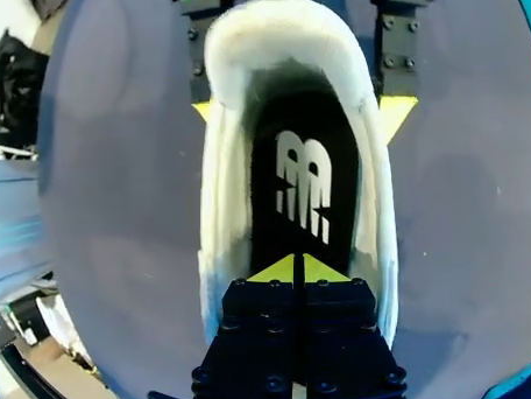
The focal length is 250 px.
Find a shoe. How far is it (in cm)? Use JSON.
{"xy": [296, 169], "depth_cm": 12.7}
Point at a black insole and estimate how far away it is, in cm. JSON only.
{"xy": [303, 138], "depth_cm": 12.3}
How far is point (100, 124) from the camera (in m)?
0.180
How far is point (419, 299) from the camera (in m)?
0.166
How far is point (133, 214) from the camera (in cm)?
17.8
